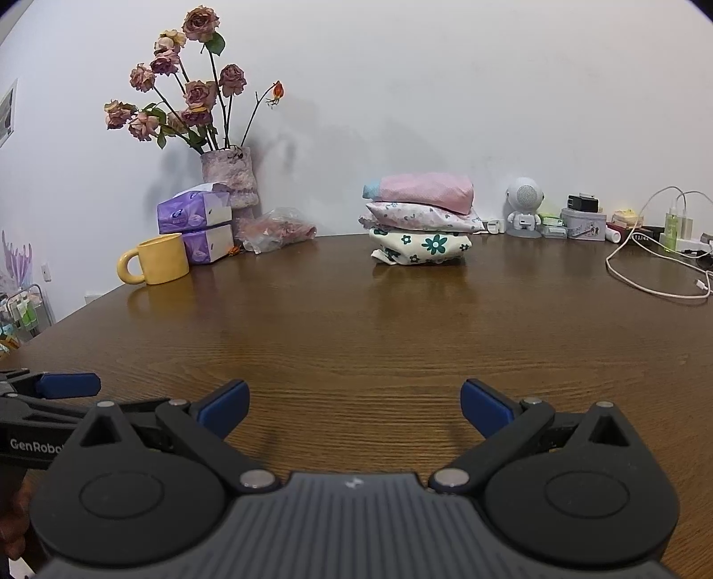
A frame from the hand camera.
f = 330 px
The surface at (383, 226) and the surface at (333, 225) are 32.6 centimeters apart.
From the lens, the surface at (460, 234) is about 45.4 centimeters away.
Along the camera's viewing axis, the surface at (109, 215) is 91.5 centimeters out.
